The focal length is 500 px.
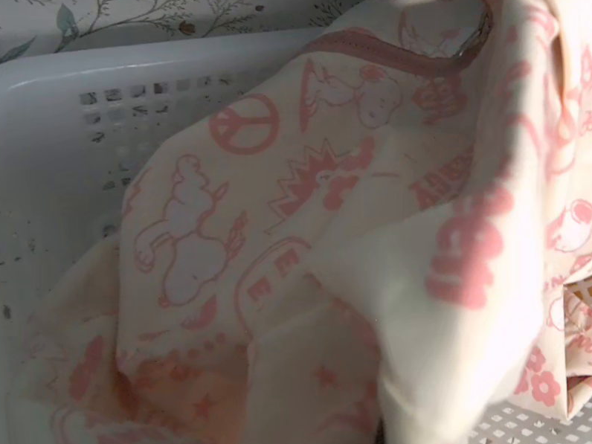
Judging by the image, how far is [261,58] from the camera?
0.813 ft

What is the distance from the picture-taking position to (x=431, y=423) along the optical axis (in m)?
0.074

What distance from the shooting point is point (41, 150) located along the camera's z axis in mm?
249

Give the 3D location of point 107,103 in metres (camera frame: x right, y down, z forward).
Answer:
(-0.082, -0.052, 0.246)

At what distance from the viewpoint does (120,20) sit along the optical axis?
0.367 metres

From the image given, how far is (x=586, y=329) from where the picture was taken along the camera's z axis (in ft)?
0.930

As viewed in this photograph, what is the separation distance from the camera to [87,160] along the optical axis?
269mm

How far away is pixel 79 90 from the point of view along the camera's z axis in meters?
0.236

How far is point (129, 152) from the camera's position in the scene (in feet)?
0.891

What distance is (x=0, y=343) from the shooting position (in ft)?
0.647
